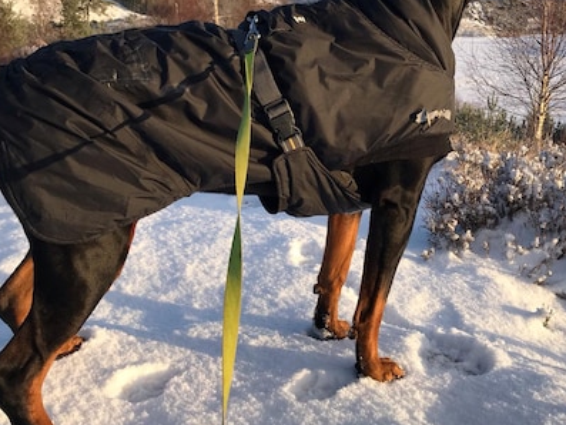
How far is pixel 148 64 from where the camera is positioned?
1.92 metres

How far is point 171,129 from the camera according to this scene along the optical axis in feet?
6.25

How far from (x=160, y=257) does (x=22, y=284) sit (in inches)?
58.7

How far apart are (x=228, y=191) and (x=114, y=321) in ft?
4.22

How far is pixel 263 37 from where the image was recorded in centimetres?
200

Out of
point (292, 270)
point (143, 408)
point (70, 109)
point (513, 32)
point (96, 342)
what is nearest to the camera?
point (70, 109)

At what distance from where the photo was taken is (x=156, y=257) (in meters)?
3.96

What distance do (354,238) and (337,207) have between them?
2.05 feet

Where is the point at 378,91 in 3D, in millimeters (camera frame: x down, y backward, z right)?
(-424, -2020, 336)

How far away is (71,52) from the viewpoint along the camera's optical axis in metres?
1.95

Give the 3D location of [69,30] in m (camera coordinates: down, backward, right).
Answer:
(-6.65, -21.48, -7.79)

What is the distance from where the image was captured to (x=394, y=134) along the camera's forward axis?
2077 mm

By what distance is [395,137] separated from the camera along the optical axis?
6.85 feet

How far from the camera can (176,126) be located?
1919 millimetres

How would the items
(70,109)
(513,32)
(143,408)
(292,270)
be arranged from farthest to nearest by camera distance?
(513,32)
(292,270)
(143,408)
(70,109)

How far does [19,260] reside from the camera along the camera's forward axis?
397cm

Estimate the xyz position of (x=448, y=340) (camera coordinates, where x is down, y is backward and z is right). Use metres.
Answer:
(0.62, -2.88, 0.81)

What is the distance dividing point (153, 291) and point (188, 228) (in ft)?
3.27

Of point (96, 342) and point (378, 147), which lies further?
point (96, 342)

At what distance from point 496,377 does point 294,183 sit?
1.22 meters

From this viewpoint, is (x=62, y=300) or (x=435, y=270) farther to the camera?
(x=435, y=270)

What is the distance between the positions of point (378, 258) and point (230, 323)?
1.05 meters

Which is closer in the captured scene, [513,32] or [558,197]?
[558,197]
